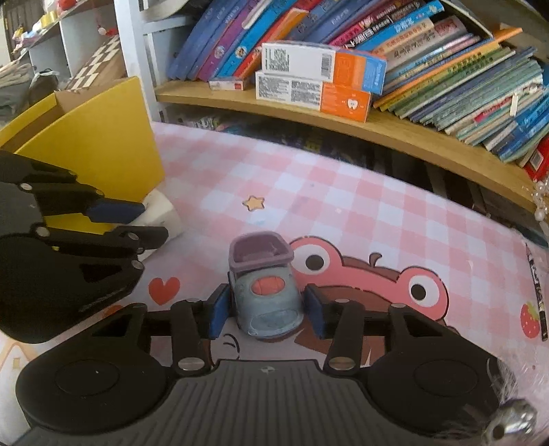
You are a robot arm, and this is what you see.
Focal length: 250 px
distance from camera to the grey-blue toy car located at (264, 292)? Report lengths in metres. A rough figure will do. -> It's roughly 0.12 m from the lens.
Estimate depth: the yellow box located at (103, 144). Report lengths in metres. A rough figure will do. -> 0.18 m.
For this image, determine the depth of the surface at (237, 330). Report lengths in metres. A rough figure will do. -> Around 0.16 m.
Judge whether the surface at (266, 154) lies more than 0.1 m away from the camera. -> yes
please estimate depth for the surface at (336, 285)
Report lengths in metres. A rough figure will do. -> 0.18 m from the camera.
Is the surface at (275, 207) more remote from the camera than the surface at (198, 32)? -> no
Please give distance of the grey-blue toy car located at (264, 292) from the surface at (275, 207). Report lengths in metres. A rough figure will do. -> That's roughly 0.12 m.
